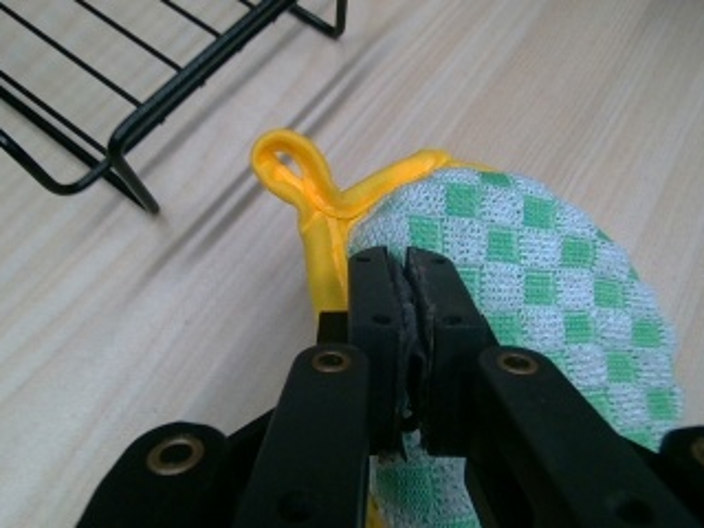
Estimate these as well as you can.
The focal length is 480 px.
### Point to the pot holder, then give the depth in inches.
(540, 284), 5.3 in

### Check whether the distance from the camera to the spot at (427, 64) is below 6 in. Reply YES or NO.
NO

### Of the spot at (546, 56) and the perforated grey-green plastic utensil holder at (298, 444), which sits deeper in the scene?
I can't see the perforated grey-green plastic utensil holder here.

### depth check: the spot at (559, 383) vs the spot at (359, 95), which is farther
The spot at (359, 95)

